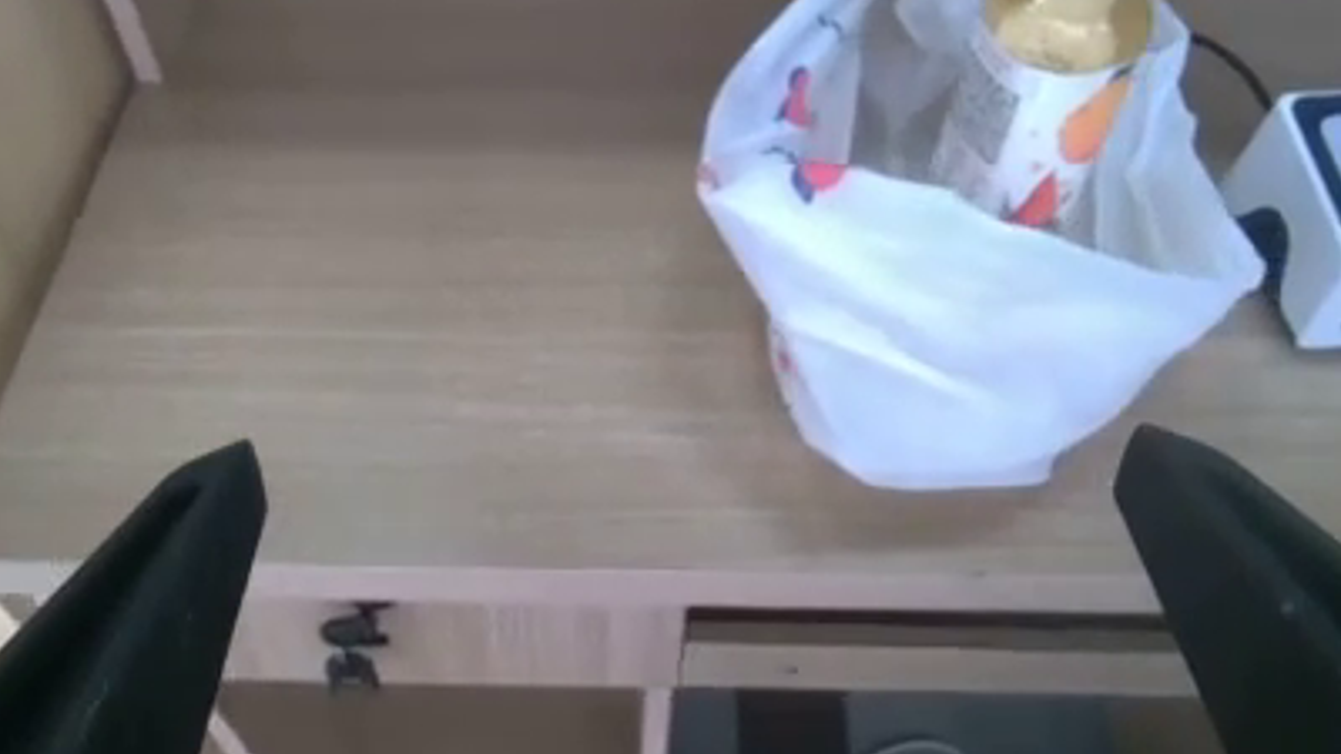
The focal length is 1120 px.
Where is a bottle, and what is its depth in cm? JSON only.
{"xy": [1064, 28], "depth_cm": 44.3}
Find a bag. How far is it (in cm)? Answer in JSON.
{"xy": [973, 333], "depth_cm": 42.6}
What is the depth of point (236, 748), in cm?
73.3
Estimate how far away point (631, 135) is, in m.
0.616
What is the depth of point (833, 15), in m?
0.521
